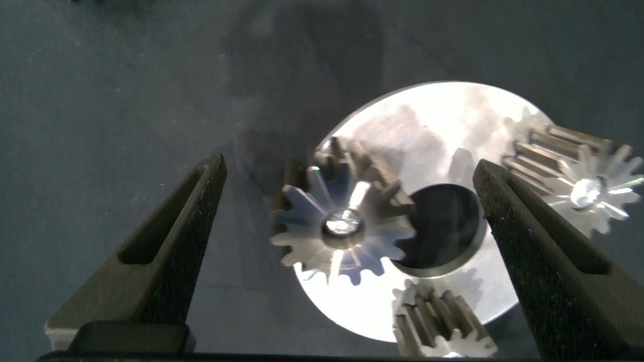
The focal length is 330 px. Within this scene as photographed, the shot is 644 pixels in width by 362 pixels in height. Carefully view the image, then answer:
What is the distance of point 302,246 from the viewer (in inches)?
4.59

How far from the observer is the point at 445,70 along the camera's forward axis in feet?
0.455

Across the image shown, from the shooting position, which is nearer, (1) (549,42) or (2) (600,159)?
(2) (600,159)

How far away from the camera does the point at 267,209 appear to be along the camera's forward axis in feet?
0.505

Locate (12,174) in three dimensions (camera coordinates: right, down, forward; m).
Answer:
(-0.130, -0.003, 0.138)

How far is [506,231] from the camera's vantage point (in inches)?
4.10

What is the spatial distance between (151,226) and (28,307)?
0.134 metres

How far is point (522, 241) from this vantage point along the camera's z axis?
0.094m

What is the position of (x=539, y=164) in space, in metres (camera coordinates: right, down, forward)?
(0.086, -0.007, 0.130)

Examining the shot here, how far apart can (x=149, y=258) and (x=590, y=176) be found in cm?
14.8

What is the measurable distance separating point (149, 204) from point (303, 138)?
0.076 m

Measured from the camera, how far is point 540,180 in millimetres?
125

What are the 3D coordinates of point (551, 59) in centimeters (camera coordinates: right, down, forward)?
(10.0, -5.3, 14.1)

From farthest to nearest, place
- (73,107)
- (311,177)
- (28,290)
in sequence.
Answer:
(28,290), (73,107), (311,177)

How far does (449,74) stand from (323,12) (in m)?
0.058

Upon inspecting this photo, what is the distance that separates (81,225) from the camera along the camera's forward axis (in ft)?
0.487

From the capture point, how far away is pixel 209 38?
126 mm

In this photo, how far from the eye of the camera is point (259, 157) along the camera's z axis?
145 millimetres

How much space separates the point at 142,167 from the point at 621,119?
220 millimetres

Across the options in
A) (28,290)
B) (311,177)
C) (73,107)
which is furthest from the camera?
(28,290)

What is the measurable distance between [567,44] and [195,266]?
170 millimetres

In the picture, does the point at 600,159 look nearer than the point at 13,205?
Yes

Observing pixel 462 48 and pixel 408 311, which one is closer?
pixel 462 48
